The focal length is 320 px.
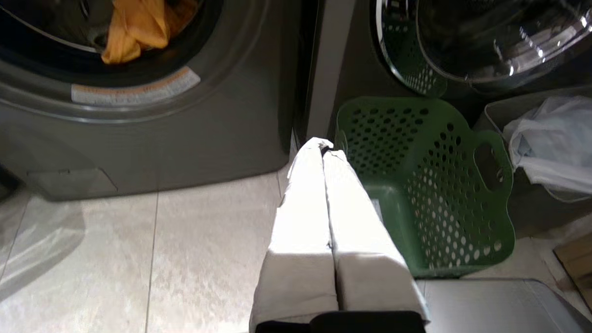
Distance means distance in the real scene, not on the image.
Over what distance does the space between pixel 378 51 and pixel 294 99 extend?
0.224 metres

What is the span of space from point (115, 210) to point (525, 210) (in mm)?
984

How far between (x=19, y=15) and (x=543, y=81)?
1.081 metres

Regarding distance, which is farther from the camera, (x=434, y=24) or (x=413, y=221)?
(x=413, y=221)

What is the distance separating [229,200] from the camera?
2.904ft

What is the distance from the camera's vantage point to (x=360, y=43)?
0.587m

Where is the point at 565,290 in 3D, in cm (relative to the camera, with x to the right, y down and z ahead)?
(68.8, 31.6, 81.1)

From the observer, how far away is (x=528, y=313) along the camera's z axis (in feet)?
1.715

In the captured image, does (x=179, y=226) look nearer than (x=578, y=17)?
No

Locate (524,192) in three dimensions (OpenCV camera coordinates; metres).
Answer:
(0.462, 0.054, 0.647)

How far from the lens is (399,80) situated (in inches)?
25.97

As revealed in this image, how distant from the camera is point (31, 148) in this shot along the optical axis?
0.654m

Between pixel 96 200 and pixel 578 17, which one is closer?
pixel 578 17

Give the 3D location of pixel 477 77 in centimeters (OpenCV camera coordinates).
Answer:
(37.9, -18.4, 67.5)

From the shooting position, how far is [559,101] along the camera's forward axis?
0.763 metres

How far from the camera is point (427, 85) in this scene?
0.676 metres

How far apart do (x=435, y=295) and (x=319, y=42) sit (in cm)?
49.2

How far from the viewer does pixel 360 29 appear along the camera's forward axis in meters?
0.564

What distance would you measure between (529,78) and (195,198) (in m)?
0.854

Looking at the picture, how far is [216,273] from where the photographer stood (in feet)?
2.528

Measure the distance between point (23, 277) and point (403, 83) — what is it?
968 mm
